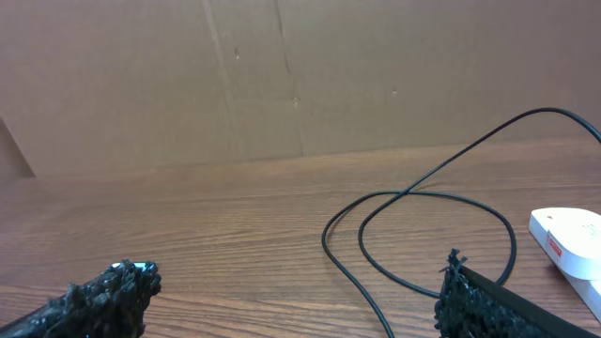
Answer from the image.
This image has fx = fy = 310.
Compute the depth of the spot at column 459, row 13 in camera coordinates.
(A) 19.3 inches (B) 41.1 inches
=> A
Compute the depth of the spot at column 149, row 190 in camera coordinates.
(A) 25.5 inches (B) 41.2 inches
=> A
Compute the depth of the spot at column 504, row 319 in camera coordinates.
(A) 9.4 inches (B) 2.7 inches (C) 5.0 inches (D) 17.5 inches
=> B
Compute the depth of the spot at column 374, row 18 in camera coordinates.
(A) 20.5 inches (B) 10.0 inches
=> A
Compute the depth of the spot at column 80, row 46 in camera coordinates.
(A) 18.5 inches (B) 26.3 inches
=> B
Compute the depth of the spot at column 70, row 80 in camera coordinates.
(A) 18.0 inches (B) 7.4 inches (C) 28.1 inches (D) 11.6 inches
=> C
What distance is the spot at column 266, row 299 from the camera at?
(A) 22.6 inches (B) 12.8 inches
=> B
